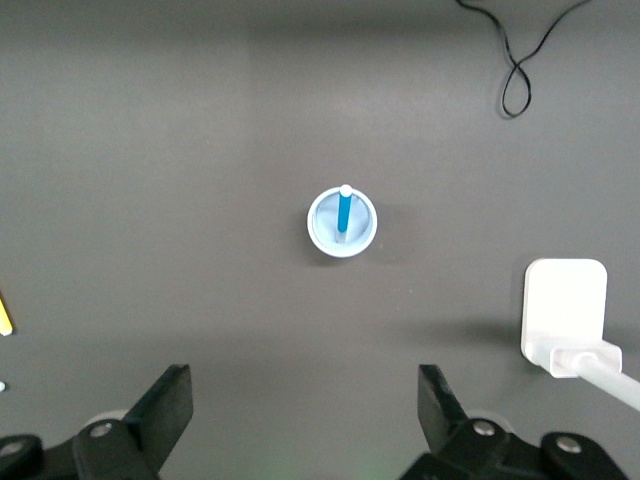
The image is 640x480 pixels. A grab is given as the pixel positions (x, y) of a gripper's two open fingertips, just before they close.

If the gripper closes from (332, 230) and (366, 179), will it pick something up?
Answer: Yes

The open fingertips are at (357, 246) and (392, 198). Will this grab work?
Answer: No

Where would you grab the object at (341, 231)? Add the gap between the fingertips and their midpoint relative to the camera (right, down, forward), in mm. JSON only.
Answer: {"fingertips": [[313, 246], [377, 232]], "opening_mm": 90, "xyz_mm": [32, -3, 534]}

